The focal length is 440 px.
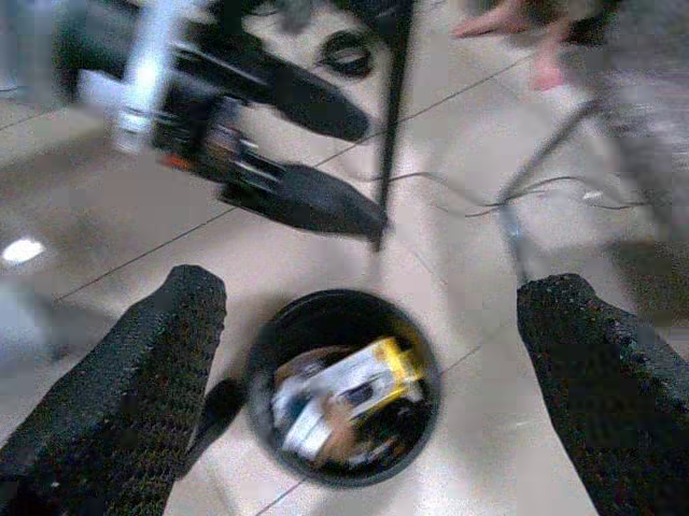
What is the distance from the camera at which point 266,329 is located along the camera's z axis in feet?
1.90

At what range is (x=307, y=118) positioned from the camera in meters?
0.21

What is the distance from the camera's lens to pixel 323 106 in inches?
8.23

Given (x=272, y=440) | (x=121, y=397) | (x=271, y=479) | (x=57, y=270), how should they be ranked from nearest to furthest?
(x=121, y=397) < (x=272, y=440) < (x=271, y=479) < (x=57, y=270)

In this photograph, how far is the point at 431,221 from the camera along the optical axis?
0.95 meters

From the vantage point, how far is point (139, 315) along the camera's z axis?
0.08m

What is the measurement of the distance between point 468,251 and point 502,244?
0.07 metres

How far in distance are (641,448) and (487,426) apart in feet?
2.54

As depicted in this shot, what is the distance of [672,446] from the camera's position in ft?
0.19

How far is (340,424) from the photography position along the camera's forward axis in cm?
63.2

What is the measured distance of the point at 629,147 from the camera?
547mm

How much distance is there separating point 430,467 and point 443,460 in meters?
0.03

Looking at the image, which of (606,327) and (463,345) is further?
(463,345)

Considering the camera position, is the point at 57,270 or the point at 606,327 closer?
the point at 606,327

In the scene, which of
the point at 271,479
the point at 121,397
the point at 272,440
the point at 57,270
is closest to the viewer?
the point at 121,397

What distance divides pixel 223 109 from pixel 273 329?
44.7 cm

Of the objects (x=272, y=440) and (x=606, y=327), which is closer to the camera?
(x=606, y=327)

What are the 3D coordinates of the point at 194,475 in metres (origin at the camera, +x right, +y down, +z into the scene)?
(-0.237, 0.363, 0.709)

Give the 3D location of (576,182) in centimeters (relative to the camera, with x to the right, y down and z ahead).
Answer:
(54.6, -16.4, 99.6)

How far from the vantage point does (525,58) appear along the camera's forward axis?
46.82 inches

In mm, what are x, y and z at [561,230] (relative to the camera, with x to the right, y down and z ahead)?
(480, -49, 938)

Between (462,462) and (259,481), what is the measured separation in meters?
0.34

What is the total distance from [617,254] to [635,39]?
1.625 ft
